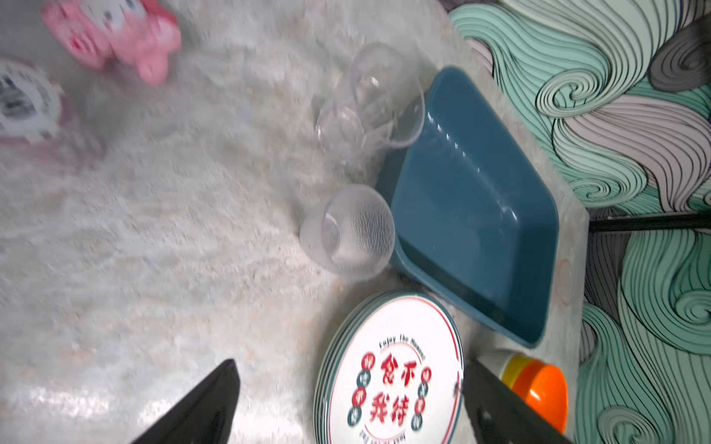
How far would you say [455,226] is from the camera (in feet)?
1.273

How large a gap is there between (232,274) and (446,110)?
1.082ft

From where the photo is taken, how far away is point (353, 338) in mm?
244

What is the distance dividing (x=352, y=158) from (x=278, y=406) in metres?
0.253

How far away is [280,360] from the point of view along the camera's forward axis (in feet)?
0.797

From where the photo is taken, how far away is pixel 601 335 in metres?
0.675

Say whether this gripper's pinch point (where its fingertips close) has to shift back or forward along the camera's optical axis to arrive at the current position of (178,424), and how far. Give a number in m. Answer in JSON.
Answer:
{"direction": "back", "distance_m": 0.032}

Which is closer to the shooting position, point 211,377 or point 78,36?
point 211,377

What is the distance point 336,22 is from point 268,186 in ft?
0.691

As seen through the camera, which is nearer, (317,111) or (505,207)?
(317,111)

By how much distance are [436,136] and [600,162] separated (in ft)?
1.758

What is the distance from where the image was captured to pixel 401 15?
14.19 inches

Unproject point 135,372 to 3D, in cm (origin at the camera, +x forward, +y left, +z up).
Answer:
(18.4, 15.9, -9.9)

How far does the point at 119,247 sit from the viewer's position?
0.184 meters

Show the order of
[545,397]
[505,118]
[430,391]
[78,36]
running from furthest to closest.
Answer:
[505,118] > [545,397] > [430,391] > [78,36]

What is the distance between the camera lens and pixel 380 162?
318 mm

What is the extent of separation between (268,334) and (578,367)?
87.5cm

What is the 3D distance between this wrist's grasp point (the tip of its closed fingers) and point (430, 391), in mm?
298

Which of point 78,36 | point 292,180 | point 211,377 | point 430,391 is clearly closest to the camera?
point 211,377

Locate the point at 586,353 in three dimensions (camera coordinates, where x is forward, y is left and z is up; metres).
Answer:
(0.683, -0.651, -0.320)

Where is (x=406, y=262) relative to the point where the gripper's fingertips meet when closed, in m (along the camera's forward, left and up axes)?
(0.146, -0.055, 0.020)

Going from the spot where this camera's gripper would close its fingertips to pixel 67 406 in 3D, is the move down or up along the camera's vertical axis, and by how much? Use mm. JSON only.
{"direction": "down", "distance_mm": 60}

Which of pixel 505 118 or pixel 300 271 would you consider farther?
pixel 505 118

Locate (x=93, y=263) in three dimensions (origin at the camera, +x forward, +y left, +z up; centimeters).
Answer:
(17.6, 18.2, -2.3)

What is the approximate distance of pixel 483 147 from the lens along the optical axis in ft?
1.269

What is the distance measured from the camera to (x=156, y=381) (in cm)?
19.0

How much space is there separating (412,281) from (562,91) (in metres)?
0.492
